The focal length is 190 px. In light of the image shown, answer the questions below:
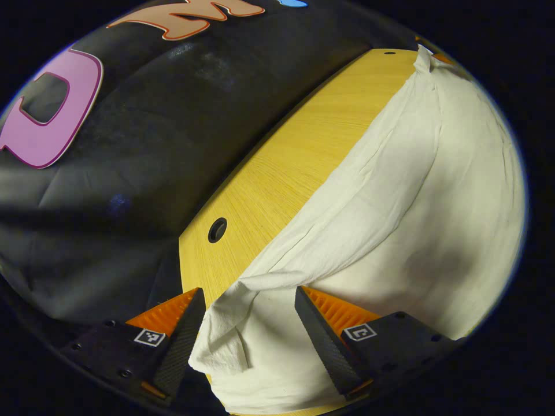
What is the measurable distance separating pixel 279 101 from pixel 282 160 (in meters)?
0.207

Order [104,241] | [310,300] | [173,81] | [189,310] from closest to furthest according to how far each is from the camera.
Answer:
[189,310] → [310,300] → [173,81] → [104,241]

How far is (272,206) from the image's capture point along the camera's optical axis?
26.0 cm

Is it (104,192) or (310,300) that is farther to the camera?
(104,192)

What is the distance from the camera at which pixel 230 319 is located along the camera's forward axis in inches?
6.26

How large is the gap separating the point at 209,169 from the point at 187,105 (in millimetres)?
168

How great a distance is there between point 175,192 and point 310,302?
0.370m

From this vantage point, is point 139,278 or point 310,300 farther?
point 139,278

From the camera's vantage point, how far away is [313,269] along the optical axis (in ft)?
0.485

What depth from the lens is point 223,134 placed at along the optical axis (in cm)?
35.2

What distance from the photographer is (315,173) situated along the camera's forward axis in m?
0.243

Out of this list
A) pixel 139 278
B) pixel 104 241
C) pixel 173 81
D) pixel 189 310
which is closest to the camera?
pixel 189 310

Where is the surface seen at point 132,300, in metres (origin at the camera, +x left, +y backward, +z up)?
(0.380, -0.325, -0.291)

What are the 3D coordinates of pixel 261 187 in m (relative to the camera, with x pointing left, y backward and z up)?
(0.026, -0.302, 0.038)

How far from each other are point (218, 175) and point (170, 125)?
0.172 meters

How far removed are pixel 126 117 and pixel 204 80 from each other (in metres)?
0.171

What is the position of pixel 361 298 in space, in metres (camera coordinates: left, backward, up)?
(-0.069, -0.119, -0.079)

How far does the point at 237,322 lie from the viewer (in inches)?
6.25

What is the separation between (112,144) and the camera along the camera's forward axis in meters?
0.223

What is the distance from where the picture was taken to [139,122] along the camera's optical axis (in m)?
0.237

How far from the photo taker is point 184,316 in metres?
0.084

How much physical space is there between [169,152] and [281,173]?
227mm
